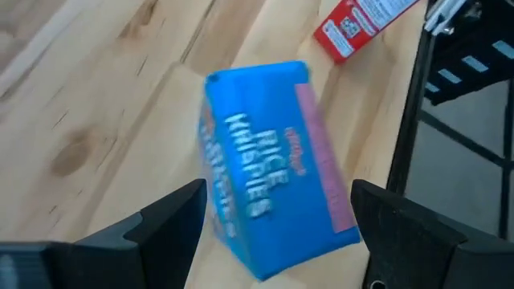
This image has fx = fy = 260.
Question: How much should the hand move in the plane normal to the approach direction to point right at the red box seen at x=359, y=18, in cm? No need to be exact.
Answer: right: 7, up: 8

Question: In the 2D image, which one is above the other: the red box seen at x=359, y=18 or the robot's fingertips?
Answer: the red box seen at x=359, y=18

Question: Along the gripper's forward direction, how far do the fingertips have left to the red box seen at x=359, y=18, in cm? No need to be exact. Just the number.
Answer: 14

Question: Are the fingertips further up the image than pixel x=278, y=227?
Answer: yes

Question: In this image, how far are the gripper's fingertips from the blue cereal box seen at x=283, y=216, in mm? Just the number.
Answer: 25

